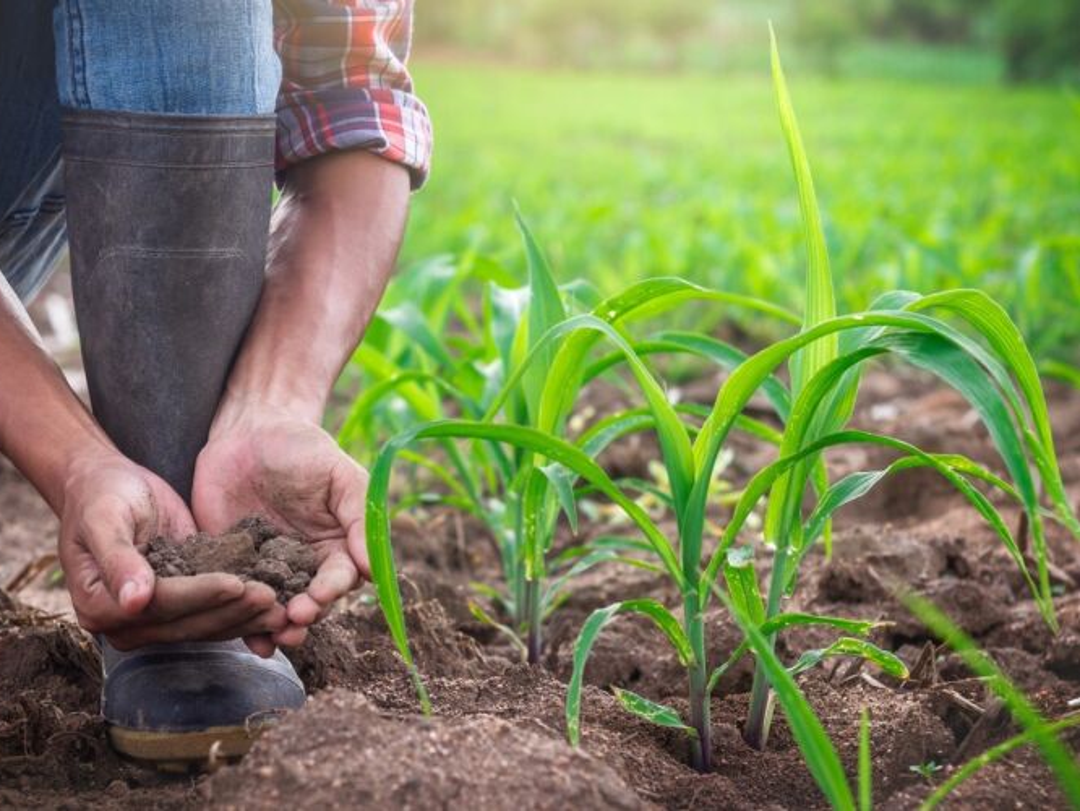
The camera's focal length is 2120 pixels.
In this image, the depth of the corn plant at (702, 440) is roughly 1.13m.
In this image, the depth of the green corn leaf at (811, 231) is roughly 1.13m.
In this image, the depth of the shirt cuff at (354, 127) is roughly 1.35m.
In this image, the depth of the rubber boot at (171, 373) is roughly 1.23m.
In this image, the depth of point (190, 81) is roughly 1.22m.
In this image, the depth of point (321, 153) is roughly 1.36m.
